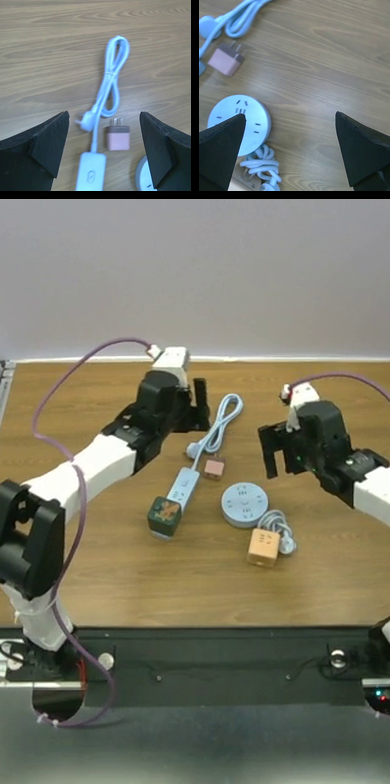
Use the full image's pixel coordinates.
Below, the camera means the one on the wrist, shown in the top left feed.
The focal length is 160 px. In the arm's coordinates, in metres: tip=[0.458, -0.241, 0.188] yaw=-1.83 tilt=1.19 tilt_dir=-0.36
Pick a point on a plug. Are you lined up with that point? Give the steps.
Plug: at (117, 137)
Spot straight below the gripper: (88, 128)
Offset right in the picture ≈ 0.055 m
Offset up in the picture ≈ -0.015 m
Picture right, in the arm's axes = (cos(yaw), sin(yaw)) = (cos(-1.83), sin(-1.83)) = (-0.256, -0.967)
Picture up, in the arm's axes = (-sin(yaw), cos(yaw)) = (0.967, -0.256)
Move = offset right · picture right + offset up · picture up = 0.055 · (-0.256, -0.967) + (-0.015) · (0.967, -0.256) = (-0.029, -0.049) m
New position = tip + move = (0.458, -0.241) + (-0.029, -0.049) = (0.429, -0.290) m
Length of the move = √((-0.029)² + (-0.049)²) = 0.057 m
Lined up (within 0.02 m)? 0.057 ≥ 0.02, so no
